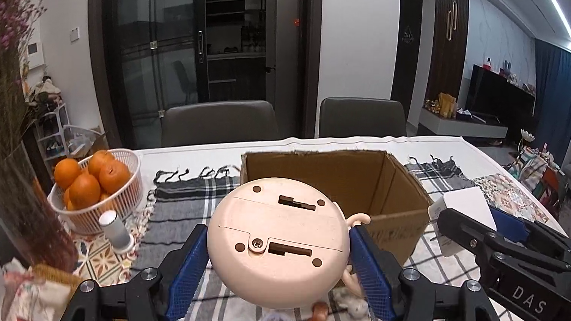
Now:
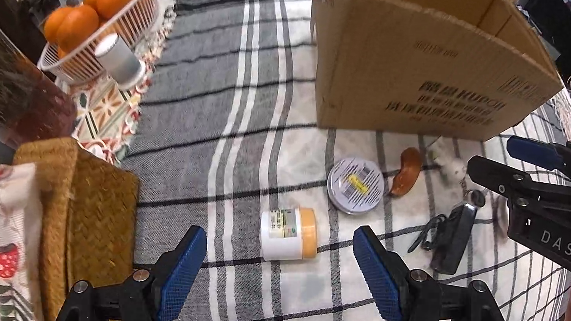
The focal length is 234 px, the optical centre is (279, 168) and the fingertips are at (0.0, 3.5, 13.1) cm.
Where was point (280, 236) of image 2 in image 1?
out of view
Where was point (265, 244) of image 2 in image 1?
out of view
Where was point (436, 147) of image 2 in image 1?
[338, 297]
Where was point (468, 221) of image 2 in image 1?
out of view
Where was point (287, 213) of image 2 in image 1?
out of view
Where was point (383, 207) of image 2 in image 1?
out of view
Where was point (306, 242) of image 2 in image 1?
out of view
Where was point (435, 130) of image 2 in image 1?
[338, 285]
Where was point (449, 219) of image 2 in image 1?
out of view
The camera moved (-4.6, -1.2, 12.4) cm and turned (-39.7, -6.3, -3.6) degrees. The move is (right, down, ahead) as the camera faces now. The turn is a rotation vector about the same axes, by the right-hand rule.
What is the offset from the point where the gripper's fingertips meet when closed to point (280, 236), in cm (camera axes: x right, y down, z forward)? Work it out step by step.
Match in image 1: out of view, so can't triangulate
Depth ≈ 15.7 cm
Right of the camera ≈ 0.0 cm
Down from the camera ≈ 4.7 cm
From the fingertips = (right, down, depth) − fingertips = (0.0, 4.7, 15.7) − (0.0, 3.5, 13.1) = (0.0, 1.2, 2.6) cm
Between the fingers? no
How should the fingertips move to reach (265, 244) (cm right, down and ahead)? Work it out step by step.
Match in image 1: out of view, so can't triangulate
Depth ≈ 15.7 cm
Right of the camera ≈ -1.0 cm
Down from the camera ≈ 5.3 cm
From the fingertips = (right, down, depth) − fingertips = (-1.0, 5.3, 15.7) − (0.0, 3.5, 13.1) = (-1.0, 1.8, 2.6) cm
Between the fingers? no
